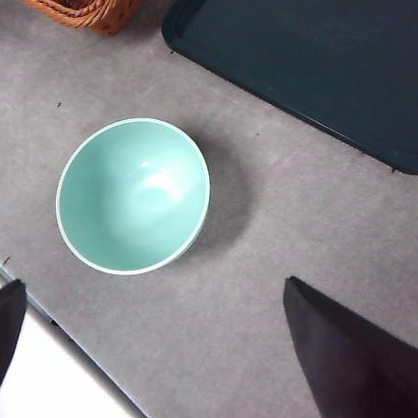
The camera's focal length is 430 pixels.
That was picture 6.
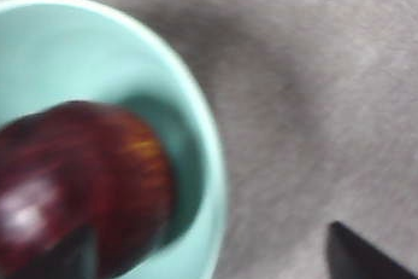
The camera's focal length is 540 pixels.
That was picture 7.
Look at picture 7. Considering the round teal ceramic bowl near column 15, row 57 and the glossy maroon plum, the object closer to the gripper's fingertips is the glossy maroon plum.
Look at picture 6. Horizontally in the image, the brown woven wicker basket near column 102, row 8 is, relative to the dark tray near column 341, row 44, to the left.
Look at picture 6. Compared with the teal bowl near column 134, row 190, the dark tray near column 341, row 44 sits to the right in the photo.
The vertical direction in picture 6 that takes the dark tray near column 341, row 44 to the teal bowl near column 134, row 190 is down.
